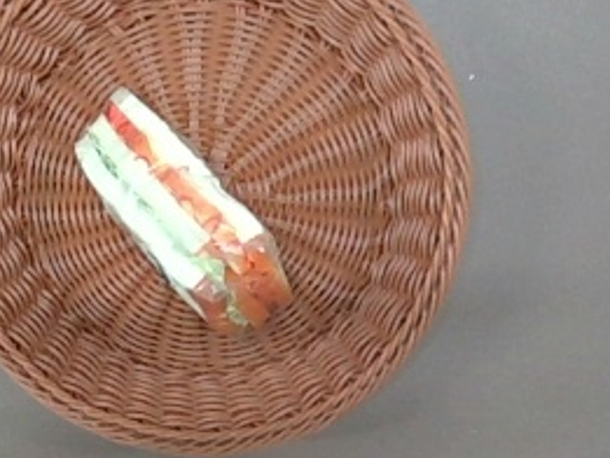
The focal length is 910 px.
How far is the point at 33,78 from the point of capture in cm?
51.9

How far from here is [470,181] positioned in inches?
19.61

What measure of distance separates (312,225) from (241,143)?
0.06m

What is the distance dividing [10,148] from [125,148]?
83 mm

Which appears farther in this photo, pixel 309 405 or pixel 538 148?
pixel 538 148

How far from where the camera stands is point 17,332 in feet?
1.66

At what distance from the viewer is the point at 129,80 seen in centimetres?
52.8

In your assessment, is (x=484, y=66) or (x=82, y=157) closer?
(x=82, y=157)

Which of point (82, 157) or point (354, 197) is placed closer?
point (82, 157)

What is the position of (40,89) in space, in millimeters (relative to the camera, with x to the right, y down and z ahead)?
(-151, -78, 525)

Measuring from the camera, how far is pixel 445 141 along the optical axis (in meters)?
0.49

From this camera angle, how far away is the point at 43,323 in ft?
1.72

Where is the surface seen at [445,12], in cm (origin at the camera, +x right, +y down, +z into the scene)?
(7.7, -11.8, 53.4)

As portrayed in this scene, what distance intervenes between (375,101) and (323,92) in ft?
0.10

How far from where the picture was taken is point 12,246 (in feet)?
1.73

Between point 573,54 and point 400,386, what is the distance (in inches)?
8.48

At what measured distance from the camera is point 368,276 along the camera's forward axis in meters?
0.54

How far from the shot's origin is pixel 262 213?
21.01 inches

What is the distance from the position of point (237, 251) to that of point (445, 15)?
20.1 cm

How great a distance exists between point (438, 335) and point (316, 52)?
18.1 centimetres

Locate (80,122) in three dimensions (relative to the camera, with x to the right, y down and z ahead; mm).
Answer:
(-129, -60, 529)
